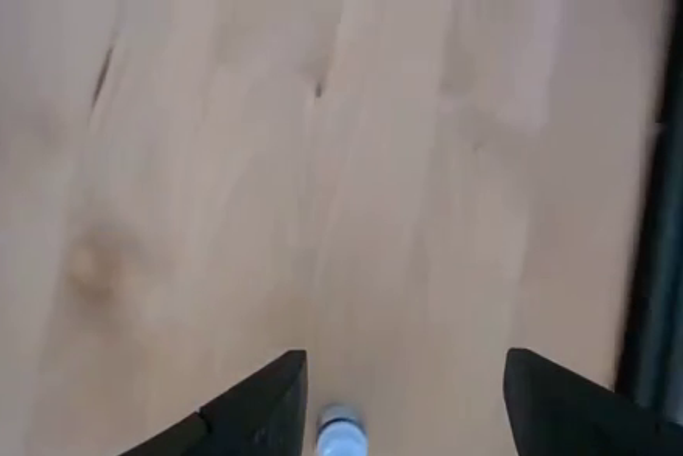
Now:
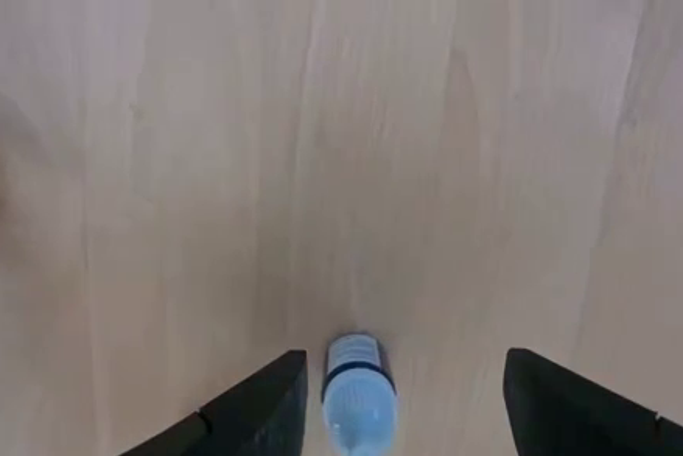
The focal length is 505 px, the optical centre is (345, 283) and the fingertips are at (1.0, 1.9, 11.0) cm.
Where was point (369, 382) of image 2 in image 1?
[348, 431]
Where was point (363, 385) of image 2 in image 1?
[344, 433]
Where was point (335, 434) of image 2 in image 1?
out of view
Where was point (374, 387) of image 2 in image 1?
[352, 435]
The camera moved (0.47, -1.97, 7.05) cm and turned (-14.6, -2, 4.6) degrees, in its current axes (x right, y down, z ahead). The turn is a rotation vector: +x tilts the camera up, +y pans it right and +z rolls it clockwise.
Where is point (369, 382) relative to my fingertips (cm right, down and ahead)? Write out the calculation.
In image 1: (348, 431)
Lens distortion: small
Without the rotation = (348, 431) rotated by (14.6, 2, -4.6) degrees = (372, 297)
Parallax in y = 297 - 382 = -85 px
Pixels from centre = 297 - 283 = 14 px
Depth = (focal length * move down - pixels from centre * move ahead) / parallax = (505 * (-1.97) - 14 * 7.05) / (-85) = (-994.85 - 98.7) / (-85) = -1093.55 / (-85) = 12.9 cm
Right of the camera = (x - centre x) * depth / focal length = (369 - 345) * 12.9 / 505 = 0.6 cm
Down from the camera = (y - centre y) * depth / focal length = (382 - 283) * 12.9 / 505 = 2.5 cm
Offset = (right, down, depth) - fingertips = (0.6, 2.5, 12.9) - (1.0, 1.9, 11.0) = (-0.4, 0.6, 1.9) cm
Between the fingers? no
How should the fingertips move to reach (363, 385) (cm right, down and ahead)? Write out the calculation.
In image 1: (344, 433)
Lens distortion: small
Without the rotation = (344, 433) rotated by (14.6, 2, -4.6) degrees = (368, 299)
Parallax in y = 299 - 385 = -86 px
Pixels from centre = 299 - 283 = 16 px
Depth = (focal length * move down - pixels from centre * move ahead) / parallax = (505 * (-1.97) - 16 * 7.05) / (-86) = (-994.85 - 112.8) / (-86) = -1107.65 / (-86) = 12.9 cm
Right of the camera = (x - centre x) * depth / focal length = (363 - 345) * 12.9 / 505 = 0.5 cm
Down from the camera = (y - centre y) * depth / focal length = (385 - 283) * 12.9 / 505 = 2.6 cm
Offset = (right, down, depth) - fingertips = (0.5, 2.6, 12.9) - (1.0, 1.9, 11.0) = (-0.5, 0.7, 1.9) cm
Between the fingers? no
